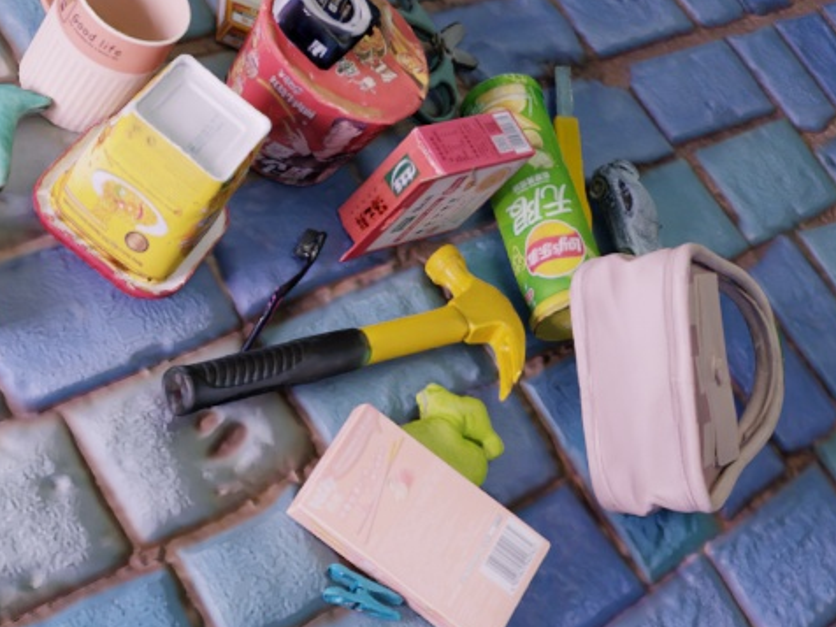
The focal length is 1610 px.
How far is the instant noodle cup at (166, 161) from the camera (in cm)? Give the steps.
Edge pixels: (229, 87), (86, 262)
Physical size parallel to the image plane ≈ 14.6 cm
Size in the image = √((229 - 86)² + (262 - 87)²) = 226 px
Depth = focal length · physical size / size in the image = 1610 · 14.6 / 226 = 104.0 cm
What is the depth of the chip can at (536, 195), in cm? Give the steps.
Edge pixels: (493, 76), (569, 340)
Physical size parallel to the image plane ≈ 21.7 cm
Size in the image = √((569 - 493)² + (340 - 76)²) = 275 px
Depth = focal length · physical size / size in the image = 1610 · 21.7 / 275 = 127.0 cm
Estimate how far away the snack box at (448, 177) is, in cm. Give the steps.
Edge pixels: (350, 259), (505, 111)
Physical size parallel to the image plane ≈ 15.7 cm
Size in the image = √((505 - 350)² + (259 - 111)²) = 214 px
Depth = focal length · physical size / size in the image = 1610 · 15.7 / 214 = 118.1 cm
